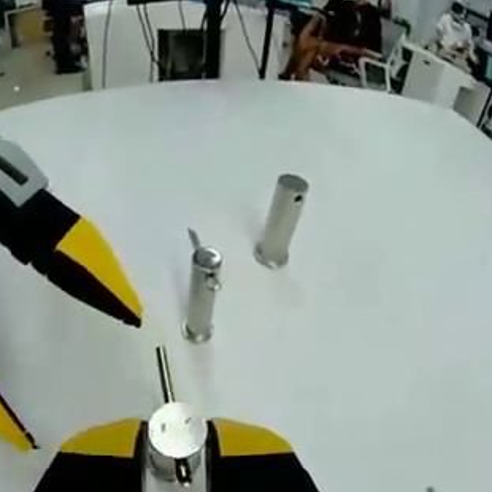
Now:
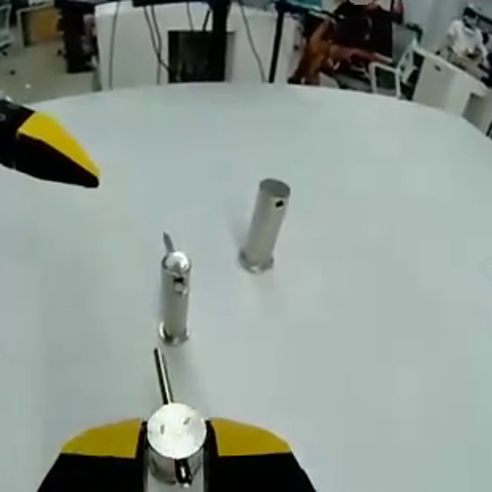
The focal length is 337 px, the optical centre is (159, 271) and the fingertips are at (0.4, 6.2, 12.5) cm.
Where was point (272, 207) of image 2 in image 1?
[290, 202]
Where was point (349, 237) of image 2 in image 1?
[360, 232]
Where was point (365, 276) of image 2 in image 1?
[377, 271]
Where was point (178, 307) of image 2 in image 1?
[205, 303]
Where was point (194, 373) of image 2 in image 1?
[210, 371]
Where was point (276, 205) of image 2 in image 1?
[295, 200]
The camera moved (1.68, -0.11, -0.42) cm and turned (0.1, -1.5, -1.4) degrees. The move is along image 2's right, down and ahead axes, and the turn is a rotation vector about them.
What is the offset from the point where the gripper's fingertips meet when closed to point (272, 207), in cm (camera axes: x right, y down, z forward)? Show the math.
In image 1: (290, 202)
Lens distortion: too large to triangulate
Estimated depth ~ 18.8 cm
Right of the camera ~ 6.6 cm
Down from the camera ~ -3.8 cm
From the fingertips = (right, down, depth) - fingertips = (6.6, -3.8, 18.8) - (0.4, 6.2, 12.5) = (6.2, -10.0, 6.3) cm
If I closed now, would that point be between the fingertips? no
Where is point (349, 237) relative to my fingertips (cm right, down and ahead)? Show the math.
In image 1: (360, 232)
Lens distortion: too large to triangulate
Estimated depth ~ 25.1 cm
Right of the camera ~ 16.0 cm
Down from the camera ~ -2.9 cm
From the fingertips = (right, down, depth) - fingertips = (16.0, -2.9, 25.1) - (0.4, 6.2, 12.5) = (15.6, -9.1, 12.6) cm
If I closed now, would that point be between the fingertips? no
